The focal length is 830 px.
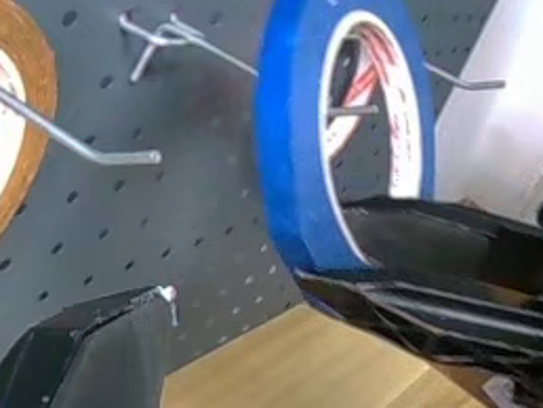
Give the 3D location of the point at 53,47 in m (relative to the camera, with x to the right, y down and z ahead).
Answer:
(-0.066, -0.048, 0.270)

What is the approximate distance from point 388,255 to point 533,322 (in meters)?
0.054

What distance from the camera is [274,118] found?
0.678 feet

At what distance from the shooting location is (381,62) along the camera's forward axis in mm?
280

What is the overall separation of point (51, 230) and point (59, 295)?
38 millimetres

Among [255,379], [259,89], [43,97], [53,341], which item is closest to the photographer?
[53,341]

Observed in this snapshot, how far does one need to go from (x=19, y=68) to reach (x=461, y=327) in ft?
0.468

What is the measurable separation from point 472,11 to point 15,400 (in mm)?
504

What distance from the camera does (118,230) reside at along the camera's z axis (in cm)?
35.0

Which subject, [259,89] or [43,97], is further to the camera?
[43,97]

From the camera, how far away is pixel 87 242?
337mm

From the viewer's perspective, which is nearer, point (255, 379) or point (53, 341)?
point (53, 341)

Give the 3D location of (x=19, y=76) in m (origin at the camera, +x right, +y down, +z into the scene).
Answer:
(-0.070, -0.036, 0.247)

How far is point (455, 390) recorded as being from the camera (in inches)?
22.24

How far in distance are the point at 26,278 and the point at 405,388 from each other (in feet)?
1.005

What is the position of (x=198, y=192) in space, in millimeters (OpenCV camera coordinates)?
(-32, -5, 386)

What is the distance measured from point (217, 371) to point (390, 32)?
278 millimetres

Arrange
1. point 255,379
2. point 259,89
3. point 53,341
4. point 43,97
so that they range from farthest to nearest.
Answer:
point 255,379
point 43,97
point 259,89
point 53,341

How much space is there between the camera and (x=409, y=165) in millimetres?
291

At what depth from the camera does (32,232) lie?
0.307 metres

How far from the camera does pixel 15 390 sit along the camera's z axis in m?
0.076

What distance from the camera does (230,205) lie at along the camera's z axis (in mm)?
421
